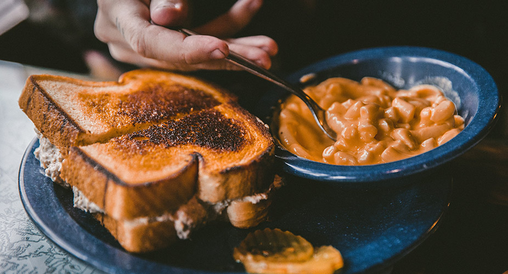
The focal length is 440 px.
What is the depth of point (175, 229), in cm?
19.4
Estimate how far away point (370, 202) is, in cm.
21.6
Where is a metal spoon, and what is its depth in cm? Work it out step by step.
Location: (280, 83)
Opposite edges: (179, 28), (336, 133)
Size in the image = sqrt((336 - 179)^2 + (133 - 28)^2) = 189 px
Actual size ≈ 10.5 cm
Distance = focal length * actual size / size in the image = 440 * 10.5 / 189 = 24.4 cm
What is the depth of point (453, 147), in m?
0.189
